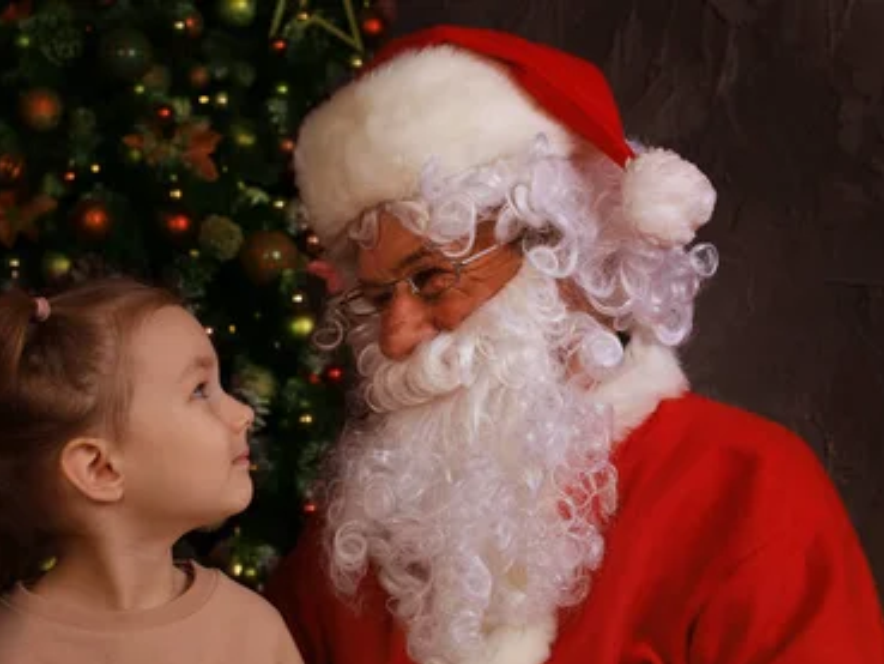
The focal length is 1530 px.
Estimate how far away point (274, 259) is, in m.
2.883
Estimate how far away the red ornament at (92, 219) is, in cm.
283.4
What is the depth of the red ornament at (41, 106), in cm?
287.8
